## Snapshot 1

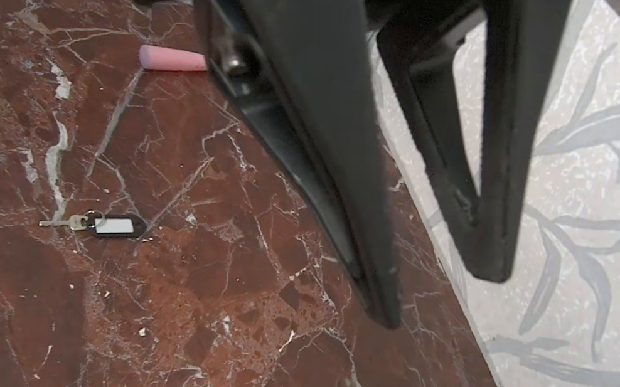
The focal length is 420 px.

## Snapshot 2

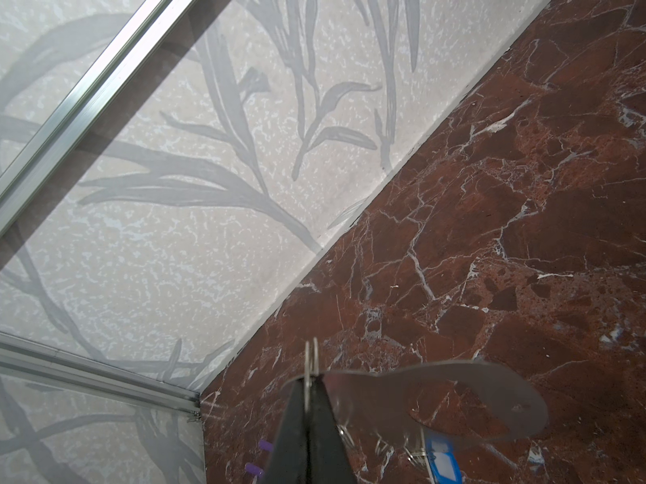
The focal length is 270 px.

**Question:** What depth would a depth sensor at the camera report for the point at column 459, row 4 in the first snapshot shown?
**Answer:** Maybe 9.5 centimeters.

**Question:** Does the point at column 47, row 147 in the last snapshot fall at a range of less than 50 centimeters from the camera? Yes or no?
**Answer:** yes

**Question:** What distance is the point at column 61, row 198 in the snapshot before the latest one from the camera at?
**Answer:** Maybe 40.7 centimeters.

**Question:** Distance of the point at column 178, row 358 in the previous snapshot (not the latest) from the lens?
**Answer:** It's about 36.7 centimeters away.

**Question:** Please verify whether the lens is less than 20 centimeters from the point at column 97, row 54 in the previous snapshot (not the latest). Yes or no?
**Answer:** no

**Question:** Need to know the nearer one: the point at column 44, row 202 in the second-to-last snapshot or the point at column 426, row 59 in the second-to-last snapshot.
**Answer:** The point at column 426, row 59 in the second-to-last snapshot is the nearer one.

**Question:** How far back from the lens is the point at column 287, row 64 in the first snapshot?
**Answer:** About 7.1 centimeters from the camera.

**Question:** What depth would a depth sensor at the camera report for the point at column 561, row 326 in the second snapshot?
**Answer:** Close to 26.2 centimeters.

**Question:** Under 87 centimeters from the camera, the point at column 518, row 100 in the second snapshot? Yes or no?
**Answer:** yes

